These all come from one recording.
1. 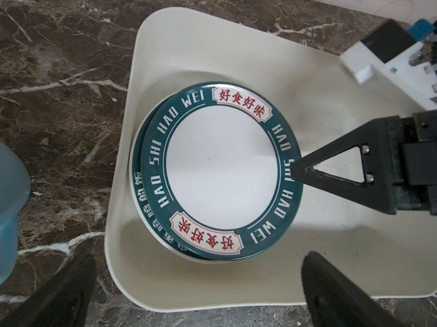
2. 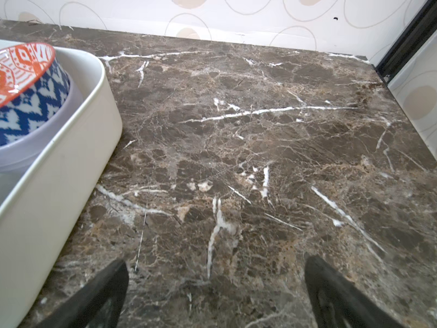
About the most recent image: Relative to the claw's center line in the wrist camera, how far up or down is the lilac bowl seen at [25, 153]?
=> Up 2.5 centimetres.
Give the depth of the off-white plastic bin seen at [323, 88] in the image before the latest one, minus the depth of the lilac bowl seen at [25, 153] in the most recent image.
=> 16.3 centimetres.
